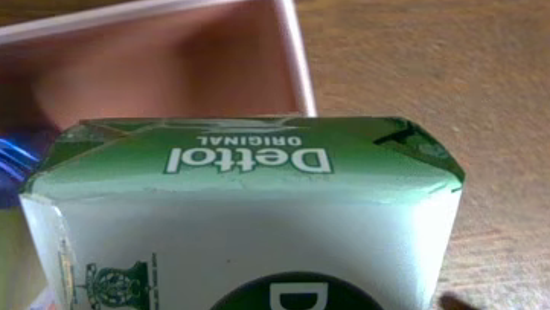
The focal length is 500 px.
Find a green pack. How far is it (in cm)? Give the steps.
Pixel: (241, 237)
Edges: (43, 265), (439, 265)
Size in pixels = 439 - 43 = 396 px
Actual size ≈ 5.1 cm
Distance from the camera = focal length × actual size / size in pixels = 500 × 5.1 / 396 = 6.4 cm
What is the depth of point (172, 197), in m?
0.058
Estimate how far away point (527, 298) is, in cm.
23.1
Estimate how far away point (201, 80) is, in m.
0.214
